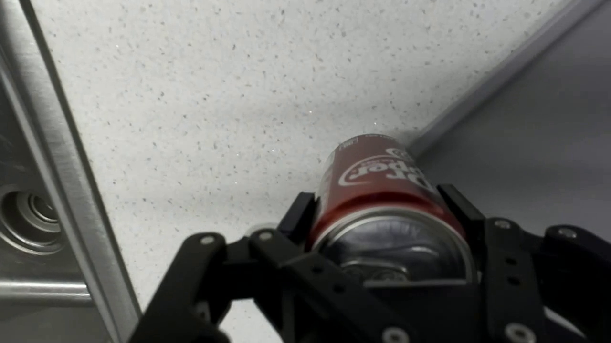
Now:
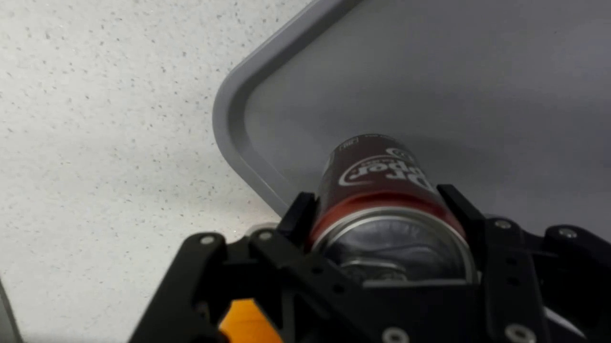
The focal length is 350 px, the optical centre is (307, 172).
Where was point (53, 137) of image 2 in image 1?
hidden
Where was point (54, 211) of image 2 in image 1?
hidden
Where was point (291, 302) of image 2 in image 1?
on the gripper
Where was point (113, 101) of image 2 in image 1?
[267, 202]
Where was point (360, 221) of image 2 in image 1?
moved
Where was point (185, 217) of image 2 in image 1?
hidden
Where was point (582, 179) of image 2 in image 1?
out of view
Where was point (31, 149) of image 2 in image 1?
hidden
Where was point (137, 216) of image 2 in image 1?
hidden
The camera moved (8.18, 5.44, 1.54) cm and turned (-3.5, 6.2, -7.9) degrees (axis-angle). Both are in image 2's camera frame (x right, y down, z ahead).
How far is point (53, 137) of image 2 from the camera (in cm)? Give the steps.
Same point in image 1: hidden, so can't triangulate
Depth ≈ 28.4 cm
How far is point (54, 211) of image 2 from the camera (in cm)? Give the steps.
Same point in image 1: hidden, so can't triangulate
Depth ≈ 32.0 cm
